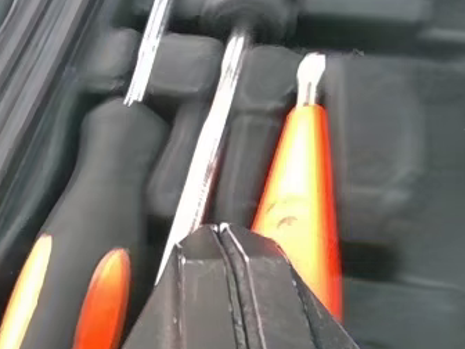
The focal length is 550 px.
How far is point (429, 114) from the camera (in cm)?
14.3
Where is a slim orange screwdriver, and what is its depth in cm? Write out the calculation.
Location: (298, 208)
Edges: (263, 190), (334, 185)
Size in pixels = √((334 − 263)² + (190 − 185)²) = 71 px
True size ≈ 1.4 cm
Distance from the camera = focal length × true size ÷ size in pixels = 550 × 1.4 ÷ 71 = 10.8 cm
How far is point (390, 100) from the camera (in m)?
0.124
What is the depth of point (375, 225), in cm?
11.2
